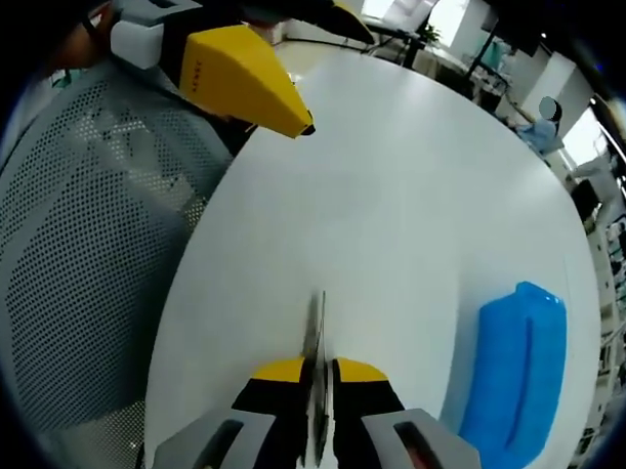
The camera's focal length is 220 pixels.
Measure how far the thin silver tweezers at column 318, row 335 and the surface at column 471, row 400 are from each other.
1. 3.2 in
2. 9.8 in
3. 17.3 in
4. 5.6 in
4
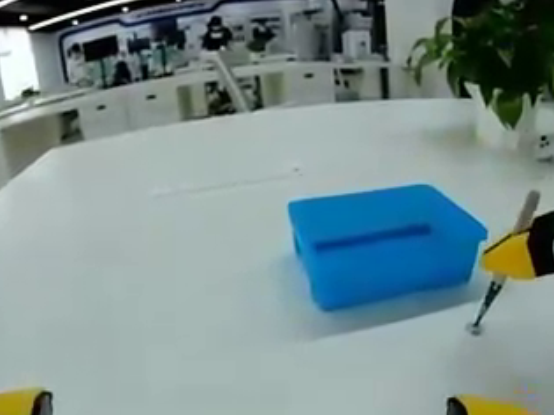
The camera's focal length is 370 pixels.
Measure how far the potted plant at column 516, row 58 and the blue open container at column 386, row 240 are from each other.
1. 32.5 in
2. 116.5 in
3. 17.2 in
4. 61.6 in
3
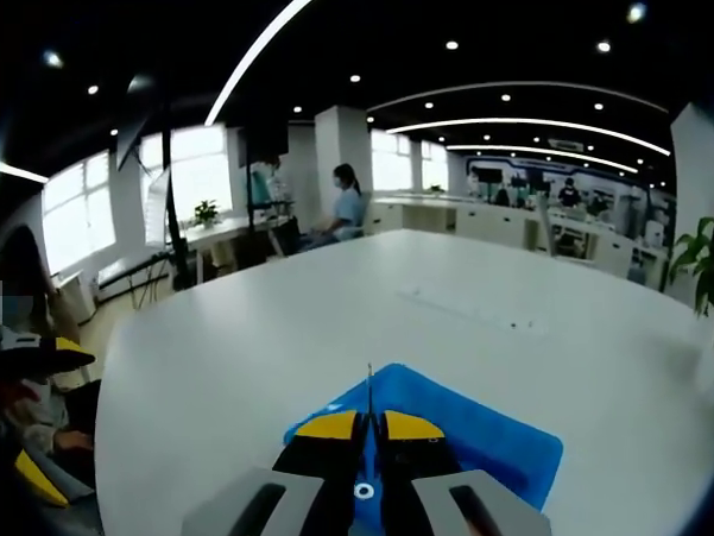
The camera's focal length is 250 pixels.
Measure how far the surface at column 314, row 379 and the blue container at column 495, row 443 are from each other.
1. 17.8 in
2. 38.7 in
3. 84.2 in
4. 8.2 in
4
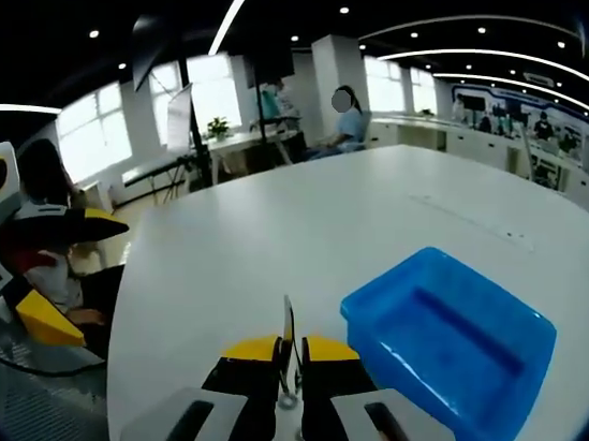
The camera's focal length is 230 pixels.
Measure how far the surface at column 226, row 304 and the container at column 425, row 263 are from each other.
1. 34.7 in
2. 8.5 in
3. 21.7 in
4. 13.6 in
2
